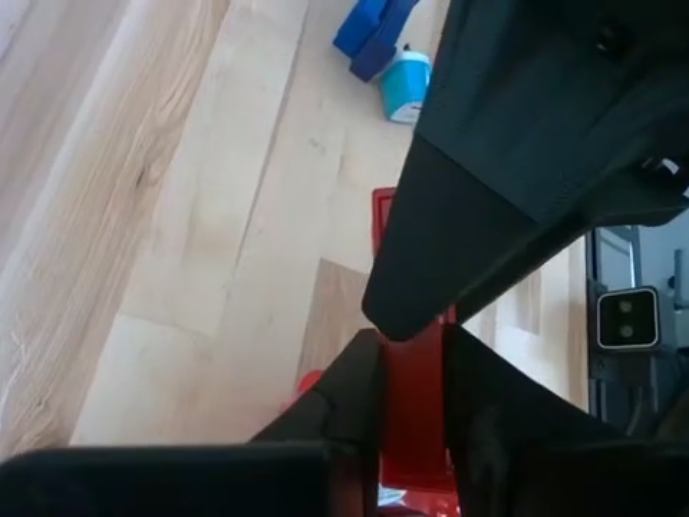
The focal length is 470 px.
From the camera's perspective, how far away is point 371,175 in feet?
0.95

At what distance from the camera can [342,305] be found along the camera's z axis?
0.26 meters

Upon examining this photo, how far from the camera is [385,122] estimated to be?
308mm

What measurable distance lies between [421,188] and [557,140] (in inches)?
0.97

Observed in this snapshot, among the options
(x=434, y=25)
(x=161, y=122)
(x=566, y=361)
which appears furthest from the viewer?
(x=434, y=25)

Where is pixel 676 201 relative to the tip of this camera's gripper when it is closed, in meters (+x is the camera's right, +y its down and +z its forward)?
(0.071, -0.035, 0.008)

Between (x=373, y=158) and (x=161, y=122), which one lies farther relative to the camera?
(x=373, y=158)

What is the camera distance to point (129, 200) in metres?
0.22

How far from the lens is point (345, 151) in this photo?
0.29 metres

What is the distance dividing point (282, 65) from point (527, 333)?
0.24 meters

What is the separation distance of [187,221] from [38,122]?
7.5 centimetres

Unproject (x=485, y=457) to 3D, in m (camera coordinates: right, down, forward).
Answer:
(0.021, 0.030, 0.068)

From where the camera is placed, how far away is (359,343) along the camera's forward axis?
3.73 inches

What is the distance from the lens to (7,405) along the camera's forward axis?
0.18 meters

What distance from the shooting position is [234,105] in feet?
0.85

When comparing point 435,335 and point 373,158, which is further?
point 373,158

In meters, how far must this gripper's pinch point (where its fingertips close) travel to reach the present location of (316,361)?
0.14

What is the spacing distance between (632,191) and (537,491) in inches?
3.75

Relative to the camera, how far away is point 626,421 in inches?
12.71

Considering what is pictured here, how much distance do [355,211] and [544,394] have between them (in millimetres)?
216

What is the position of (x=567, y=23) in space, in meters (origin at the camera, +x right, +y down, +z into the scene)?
(0.035, -0.037, 0.071)

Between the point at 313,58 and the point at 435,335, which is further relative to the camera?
the point at 313,58

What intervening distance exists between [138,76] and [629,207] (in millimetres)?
228

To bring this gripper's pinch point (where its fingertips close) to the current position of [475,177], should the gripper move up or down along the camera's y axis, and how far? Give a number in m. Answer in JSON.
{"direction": "up", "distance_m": 0.034}

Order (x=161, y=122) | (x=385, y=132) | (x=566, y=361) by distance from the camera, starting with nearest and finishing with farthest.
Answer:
(x=161, y=122)
(x=385, y=132)
(x=566, y=361)

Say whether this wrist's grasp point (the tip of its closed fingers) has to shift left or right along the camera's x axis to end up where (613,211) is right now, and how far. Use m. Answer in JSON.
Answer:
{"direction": "right", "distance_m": 0.054}

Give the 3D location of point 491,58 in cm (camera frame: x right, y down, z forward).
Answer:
(2.5, -3.4, 7.7)
